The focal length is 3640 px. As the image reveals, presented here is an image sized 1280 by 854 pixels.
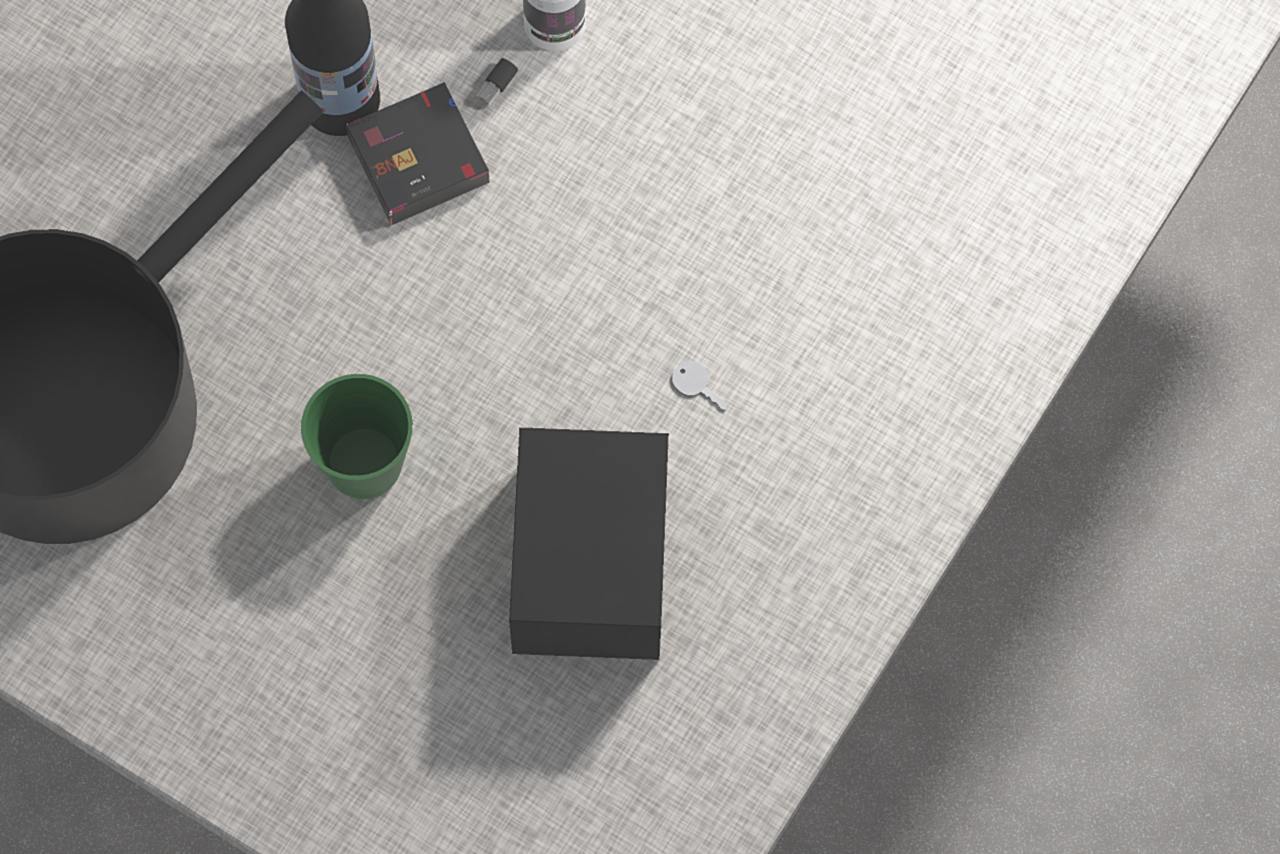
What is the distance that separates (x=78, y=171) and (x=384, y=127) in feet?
0.76

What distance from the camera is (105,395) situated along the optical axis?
263.5 cm

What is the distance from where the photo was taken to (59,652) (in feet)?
8.46

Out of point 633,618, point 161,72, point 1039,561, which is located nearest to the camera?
point 633,618

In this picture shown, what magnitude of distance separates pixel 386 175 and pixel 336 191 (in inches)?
1.83

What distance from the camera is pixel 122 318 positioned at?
2.65m

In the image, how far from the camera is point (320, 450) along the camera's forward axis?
2591mm

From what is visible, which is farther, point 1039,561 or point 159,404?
point 1039,561

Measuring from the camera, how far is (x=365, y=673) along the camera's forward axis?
257.5 cm

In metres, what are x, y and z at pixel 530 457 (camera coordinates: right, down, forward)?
(-0.076, 0.021, 2.533)

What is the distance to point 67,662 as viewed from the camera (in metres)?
2.58

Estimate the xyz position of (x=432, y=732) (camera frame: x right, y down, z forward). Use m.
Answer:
(-0.146, 0.215, 2.562)

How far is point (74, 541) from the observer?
8.528ft

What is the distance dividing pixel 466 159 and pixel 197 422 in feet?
0.90

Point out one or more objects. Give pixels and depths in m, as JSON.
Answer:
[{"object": "key", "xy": [694, 382], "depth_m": 2.642}, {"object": "box", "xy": [418, 153], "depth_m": 2.673}]

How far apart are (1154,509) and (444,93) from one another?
39.81 inches

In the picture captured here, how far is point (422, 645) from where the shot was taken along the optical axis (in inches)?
101.64

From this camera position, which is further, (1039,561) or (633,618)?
(1039,561)
